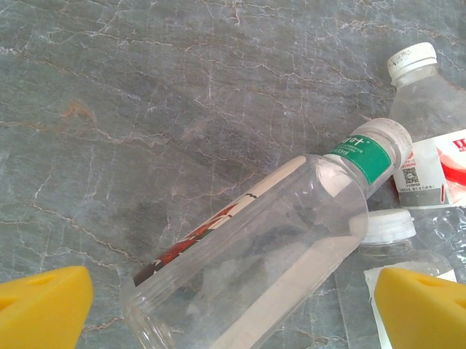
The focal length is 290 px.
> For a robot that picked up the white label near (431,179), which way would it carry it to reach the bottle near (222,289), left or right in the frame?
Left
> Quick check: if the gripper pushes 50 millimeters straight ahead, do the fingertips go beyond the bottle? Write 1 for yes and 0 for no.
1
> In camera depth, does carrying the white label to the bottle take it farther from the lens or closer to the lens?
Closer
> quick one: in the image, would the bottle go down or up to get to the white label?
Up
